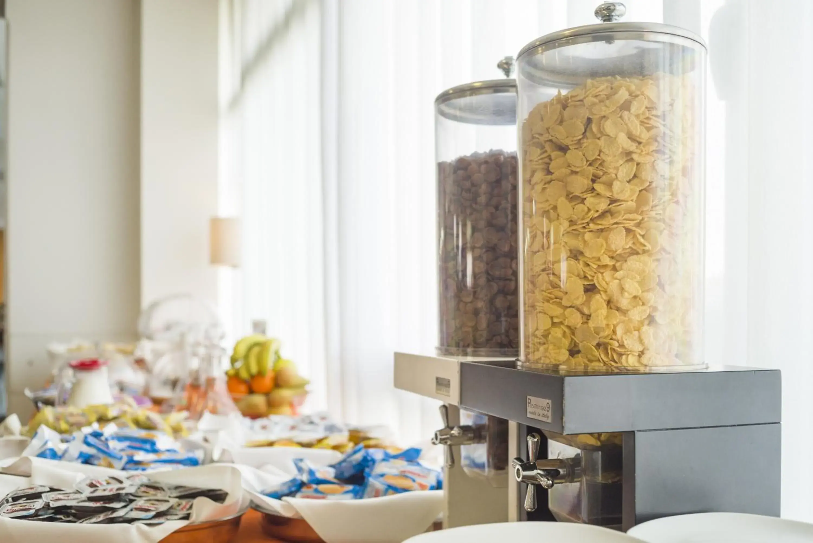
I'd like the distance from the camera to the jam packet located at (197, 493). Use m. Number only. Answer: 1.83
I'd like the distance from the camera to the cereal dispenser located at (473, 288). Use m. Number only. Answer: 1.71
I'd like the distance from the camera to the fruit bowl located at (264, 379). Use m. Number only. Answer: 3.32
